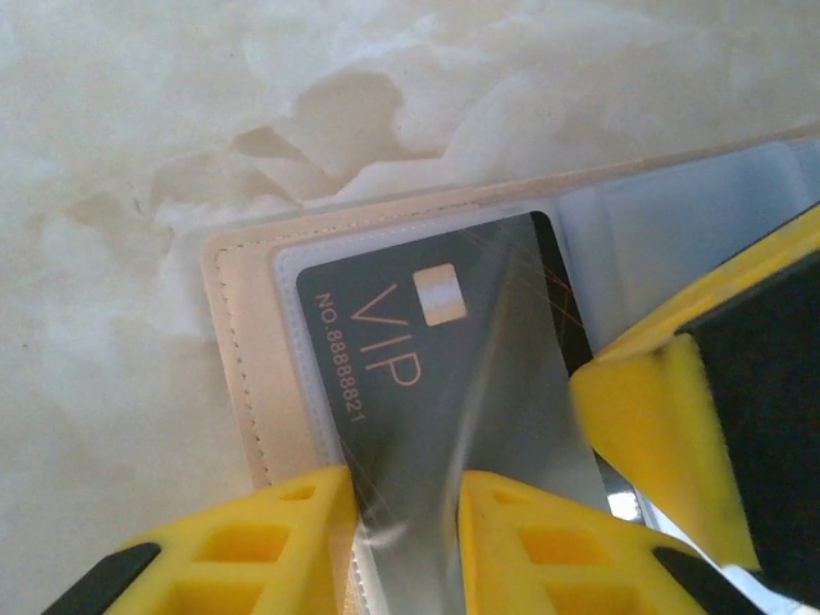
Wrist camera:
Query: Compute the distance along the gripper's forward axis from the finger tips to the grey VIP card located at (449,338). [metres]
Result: 0.023 metres
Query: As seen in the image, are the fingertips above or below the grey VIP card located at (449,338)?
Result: below
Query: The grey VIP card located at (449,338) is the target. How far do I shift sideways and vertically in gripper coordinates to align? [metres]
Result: 0.009 metres to the right; 0.020 metres up
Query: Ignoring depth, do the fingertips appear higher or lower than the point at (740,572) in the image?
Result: higher
